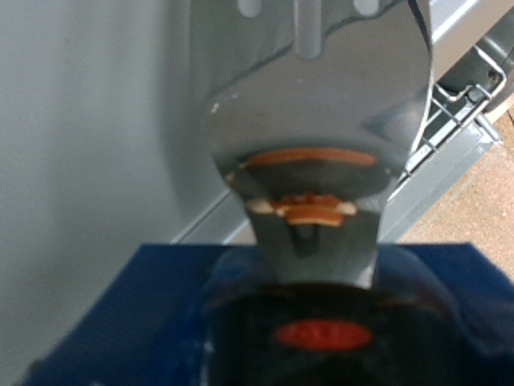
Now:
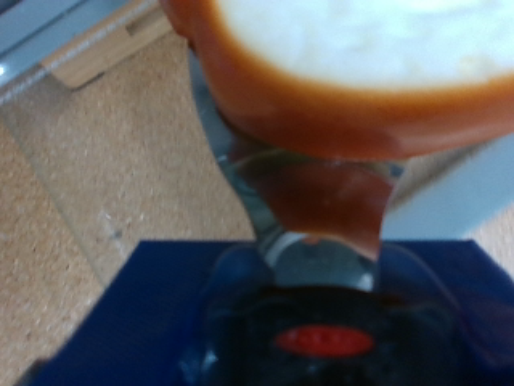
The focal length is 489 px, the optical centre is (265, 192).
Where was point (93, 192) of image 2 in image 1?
out of view
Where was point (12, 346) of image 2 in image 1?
out of view
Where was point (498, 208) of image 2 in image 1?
out of view
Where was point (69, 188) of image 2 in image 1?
out of view
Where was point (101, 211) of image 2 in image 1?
out of view
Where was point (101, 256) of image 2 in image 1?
out of view
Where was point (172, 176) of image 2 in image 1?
out of view
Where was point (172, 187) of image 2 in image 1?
out of view
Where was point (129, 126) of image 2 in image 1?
out of view
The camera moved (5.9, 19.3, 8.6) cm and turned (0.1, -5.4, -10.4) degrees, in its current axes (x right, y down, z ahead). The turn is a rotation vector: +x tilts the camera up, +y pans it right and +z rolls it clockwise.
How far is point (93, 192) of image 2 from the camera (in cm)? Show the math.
Same point in image 1: out of view, so can't triangulate
Depth ≈ 26.1 cm
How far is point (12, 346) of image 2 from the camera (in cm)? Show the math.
Same point in image 1: out of view, so can't triangulate
Depth ≈ 25.1 cm
